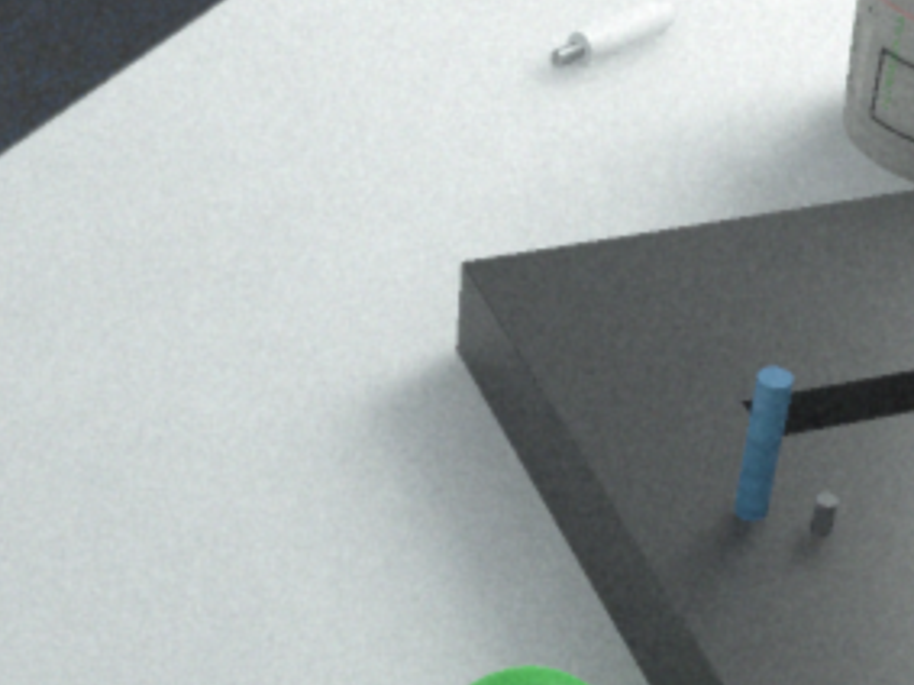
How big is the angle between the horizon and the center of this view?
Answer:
36 deg
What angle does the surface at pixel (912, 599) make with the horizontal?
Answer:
0 deg
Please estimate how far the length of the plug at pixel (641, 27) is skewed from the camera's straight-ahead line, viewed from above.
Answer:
47 deg
